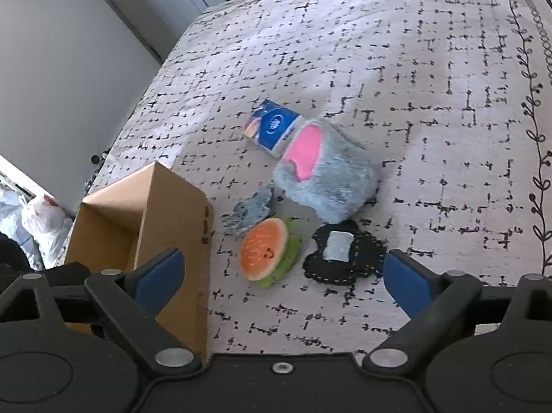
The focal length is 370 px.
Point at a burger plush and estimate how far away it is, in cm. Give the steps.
Location: (265, 251)
Edge pixels: (240, 272), (293, 233)
Apparent size = √((293 − 240)² + (272 − 233)²) = 66 px
Real size ≈ 5.8 cm
Depth = focal length × real size ÷ apparent size = 370 × 5.8 ÷ 66 = 32.5 cm
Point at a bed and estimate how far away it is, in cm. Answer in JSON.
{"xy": [443, 78], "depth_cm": 35.3}
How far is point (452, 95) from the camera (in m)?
0.338
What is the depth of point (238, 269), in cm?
34.6
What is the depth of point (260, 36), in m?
0.619
